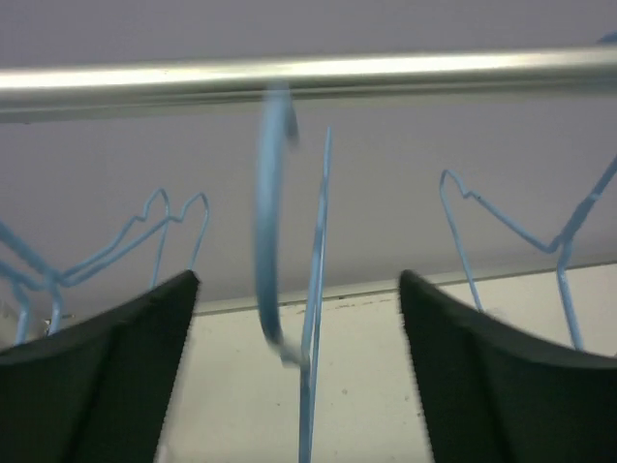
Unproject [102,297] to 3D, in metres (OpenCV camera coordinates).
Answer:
(-0.357, 0.115, 0.652)

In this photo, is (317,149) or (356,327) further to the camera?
(356,327)

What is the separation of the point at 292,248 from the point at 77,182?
30.9 cm

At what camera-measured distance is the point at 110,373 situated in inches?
3.48

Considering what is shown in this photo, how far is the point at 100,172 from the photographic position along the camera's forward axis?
47.1 centimetres

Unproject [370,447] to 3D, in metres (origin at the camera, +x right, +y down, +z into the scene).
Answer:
(0.082, 0.287, 0.493)

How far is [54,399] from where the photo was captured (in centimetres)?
7.0

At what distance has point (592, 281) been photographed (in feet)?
2.144

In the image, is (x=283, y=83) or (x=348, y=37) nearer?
(x=283, y=83)

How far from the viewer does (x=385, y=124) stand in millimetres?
458

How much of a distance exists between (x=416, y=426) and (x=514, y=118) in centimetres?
42.7

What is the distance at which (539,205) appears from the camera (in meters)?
0.594

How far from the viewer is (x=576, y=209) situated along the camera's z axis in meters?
0.608

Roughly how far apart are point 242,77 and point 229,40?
0.301 metres

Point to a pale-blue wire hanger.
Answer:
(272, 193)

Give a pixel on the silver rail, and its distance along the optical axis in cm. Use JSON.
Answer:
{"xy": [308, 75], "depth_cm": 11.4}

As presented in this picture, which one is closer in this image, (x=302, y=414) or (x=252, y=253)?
(x=302, y=414)

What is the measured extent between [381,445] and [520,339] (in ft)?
1.596

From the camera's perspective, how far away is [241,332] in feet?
2.044
